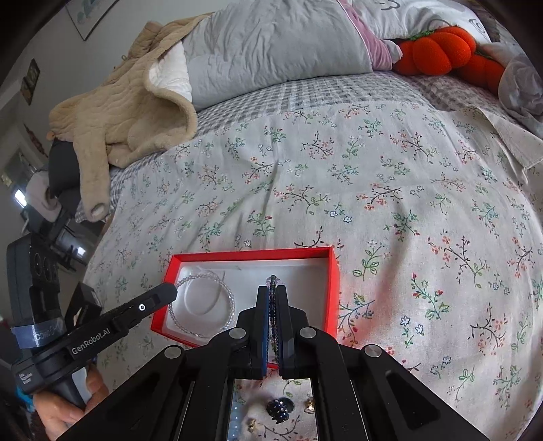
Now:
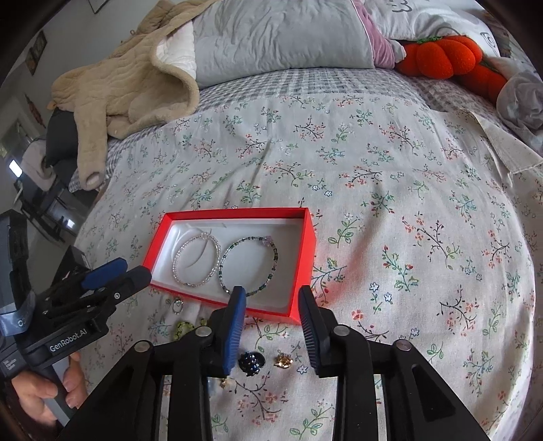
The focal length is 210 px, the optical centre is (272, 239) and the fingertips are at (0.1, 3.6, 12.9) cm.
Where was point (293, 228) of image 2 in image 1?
[316, 269]
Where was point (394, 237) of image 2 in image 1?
[422, 262]
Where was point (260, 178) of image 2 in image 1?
[272, 207]
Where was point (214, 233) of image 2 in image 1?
[228, 276]
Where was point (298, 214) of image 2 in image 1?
[322, 253]
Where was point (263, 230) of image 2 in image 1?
[283, 272]
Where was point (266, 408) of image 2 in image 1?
out of view
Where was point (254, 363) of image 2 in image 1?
[283, 410]
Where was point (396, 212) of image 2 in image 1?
[421, 233]
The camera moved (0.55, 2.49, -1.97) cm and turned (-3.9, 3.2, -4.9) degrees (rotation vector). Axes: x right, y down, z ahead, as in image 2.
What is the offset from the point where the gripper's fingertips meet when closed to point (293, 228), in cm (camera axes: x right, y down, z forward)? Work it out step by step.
Match in image 1: (316, 269)
Lens distortion: small
With the camera's turn undone = (316, 269) rotated by (3.9, -3.2, 4.9) degrees = (302, 257)
Disparity in y = 257 - 228 = 29 px
Pixels from centre = 257 - 239 = 18 px
Depth = (focal length * move down - pixels from centre * move ahead) / disparity = (210 * 2.49 - 18 * (-1.97)) / 29 = (522.9 - (-35.46)) / 29 = 558.36 / 29 = 19.3 cm
Right of the camera = (x - centre x) * depth / focal length = (293 - 272) * 19.3 / 210 = 1.9 cm
Down from the camera = (y - centre y) * depth / focal length = (228 - 239) * 19.3 / 210 = -1.0 cm
From the fingertips = (right, down, depth) - fingertips = (1.9, -1.0, 19.3) - (0.1, 3.6, 12.9) = (1.8, -4.6, 6.4) cm
Between the fingers? no
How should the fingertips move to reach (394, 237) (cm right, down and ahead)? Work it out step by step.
Match in image 1: (422, 262)
Lens distortion: too large to triangulate
Depth: about 19.5 cm
Right of the camera: about 12.9 cm
Down from the camera: about -0.2 cm
From the fingertips = (right, down, depth) - fingertips = (12.9, -0.2, 19.5) - (0.1, 3.6, 12.9) = (12.8, -3.8, 6.6) cm
Between the fingers? no
